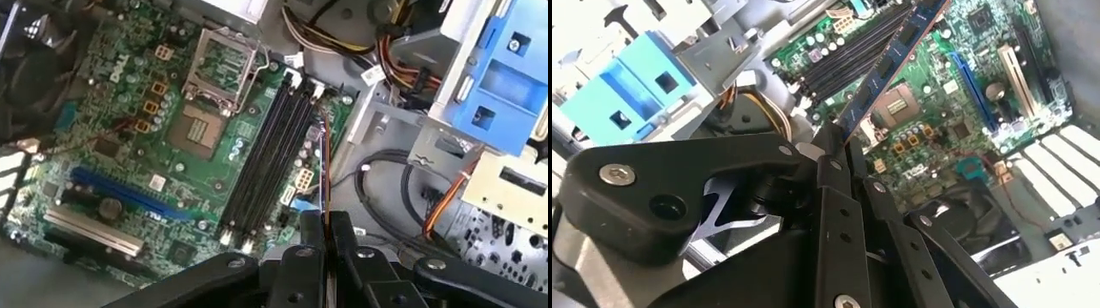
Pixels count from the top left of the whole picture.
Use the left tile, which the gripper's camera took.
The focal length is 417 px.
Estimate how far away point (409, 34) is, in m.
0.290
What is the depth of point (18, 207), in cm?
36.9
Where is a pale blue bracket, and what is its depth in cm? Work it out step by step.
Pixel: (511, 65)
Edge pixels: (479, 140), (546, 0)
Span in pixels = sqrt((546 - 479)^2 + (140 - 0)^2) = 155 px
Actual span: about 8.1 cm
Depth = focal length * actual span / span in pixels = 417 * 8.1 / 155 = 21.8 cm
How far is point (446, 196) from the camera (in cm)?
33.5
